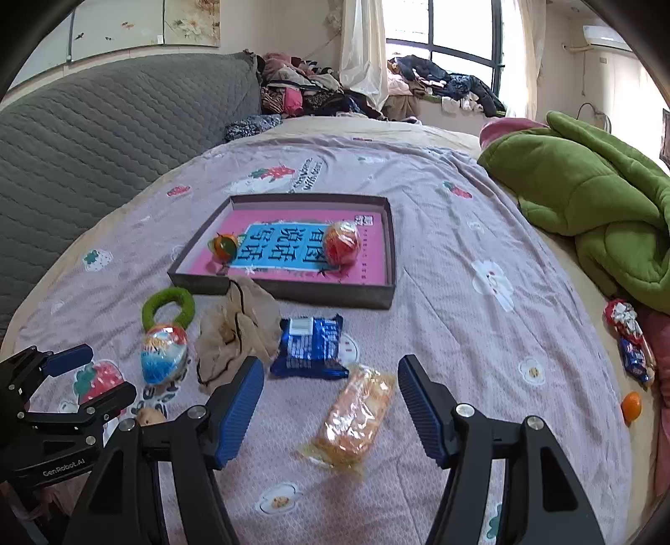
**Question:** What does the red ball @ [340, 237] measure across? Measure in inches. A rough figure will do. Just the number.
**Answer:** 2

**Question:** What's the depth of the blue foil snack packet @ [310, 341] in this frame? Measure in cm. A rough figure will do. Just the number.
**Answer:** 23

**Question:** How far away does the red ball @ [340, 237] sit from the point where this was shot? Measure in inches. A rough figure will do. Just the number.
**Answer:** 12

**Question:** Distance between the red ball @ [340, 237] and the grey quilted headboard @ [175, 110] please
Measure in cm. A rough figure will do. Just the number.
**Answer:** 107

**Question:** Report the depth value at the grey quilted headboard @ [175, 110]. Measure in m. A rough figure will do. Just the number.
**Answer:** 0.73

